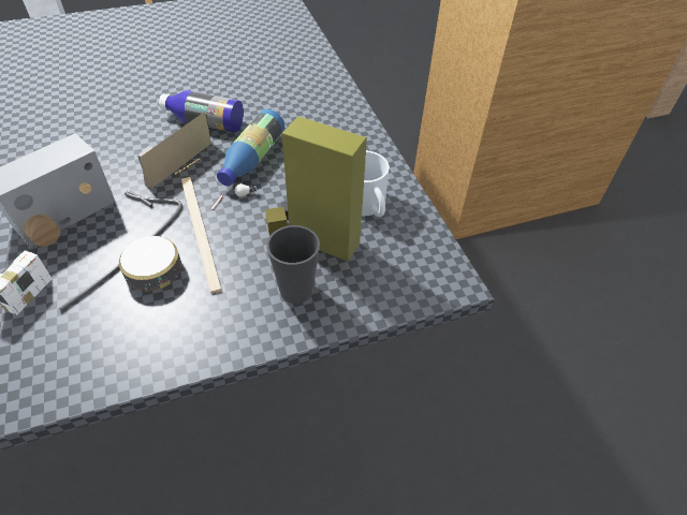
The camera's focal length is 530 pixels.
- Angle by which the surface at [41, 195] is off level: 90°
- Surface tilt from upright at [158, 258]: 90°
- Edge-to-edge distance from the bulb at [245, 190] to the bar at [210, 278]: 7 cm
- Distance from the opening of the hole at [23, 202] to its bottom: 1 cm
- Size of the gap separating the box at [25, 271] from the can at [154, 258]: 10 cm
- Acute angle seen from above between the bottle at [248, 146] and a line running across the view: 68°
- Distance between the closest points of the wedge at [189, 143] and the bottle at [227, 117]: 2 cm
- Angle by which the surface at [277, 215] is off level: 1°
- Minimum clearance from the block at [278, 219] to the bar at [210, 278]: 10 cm
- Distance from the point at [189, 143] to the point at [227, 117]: 9 cm
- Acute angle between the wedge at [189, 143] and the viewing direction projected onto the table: 31°
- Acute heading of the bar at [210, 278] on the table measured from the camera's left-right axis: 70°
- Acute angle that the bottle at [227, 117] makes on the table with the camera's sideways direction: 17°
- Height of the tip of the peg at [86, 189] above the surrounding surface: 1 cm
